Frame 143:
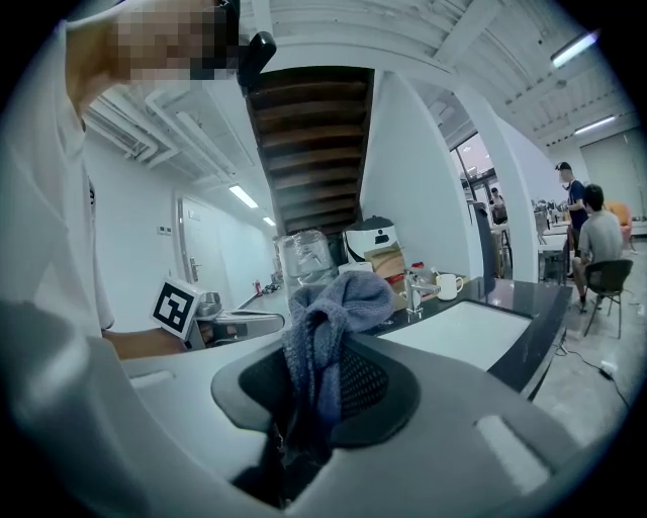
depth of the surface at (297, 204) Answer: about 227 cm
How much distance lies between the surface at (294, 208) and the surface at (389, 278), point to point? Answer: about 171 cm
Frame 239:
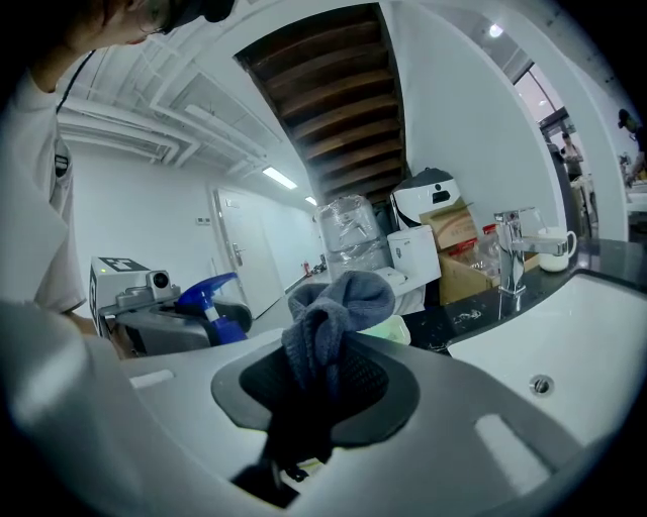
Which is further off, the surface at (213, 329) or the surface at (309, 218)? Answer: the surface at (309, 218)
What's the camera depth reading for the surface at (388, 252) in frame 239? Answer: about 121 cm
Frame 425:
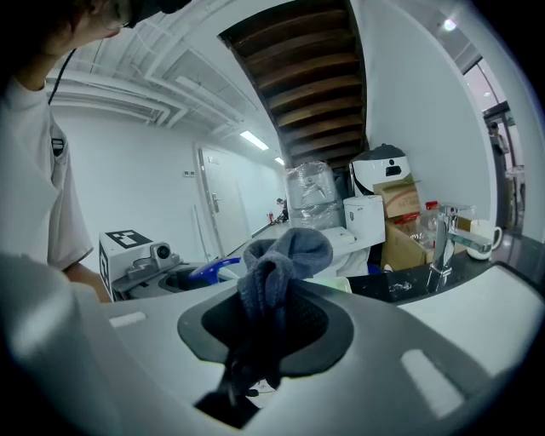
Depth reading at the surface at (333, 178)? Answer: about 118 cm
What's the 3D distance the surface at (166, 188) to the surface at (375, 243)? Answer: about 224 cm
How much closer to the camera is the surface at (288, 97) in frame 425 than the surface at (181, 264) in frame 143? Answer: 34 cm
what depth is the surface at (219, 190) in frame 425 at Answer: about 222 cm
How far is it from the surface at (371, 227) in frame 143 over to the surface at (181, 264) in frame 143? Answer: about 229 cm
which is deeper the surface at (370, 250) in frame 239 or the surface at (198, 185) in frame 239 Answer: the surface at (198, 185) in frame 239
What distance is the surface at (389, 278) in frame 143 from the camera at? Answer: about 122 cm
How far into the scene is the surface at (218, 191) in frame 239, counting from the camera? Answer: about 187 cm
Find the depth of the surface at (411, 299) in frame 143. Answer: about 52 cm
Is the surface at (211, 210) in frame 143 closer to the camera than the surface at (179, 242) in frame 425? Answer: no
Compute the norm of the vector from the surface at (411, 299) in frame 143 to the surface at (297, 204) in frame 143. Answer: about 210 cm
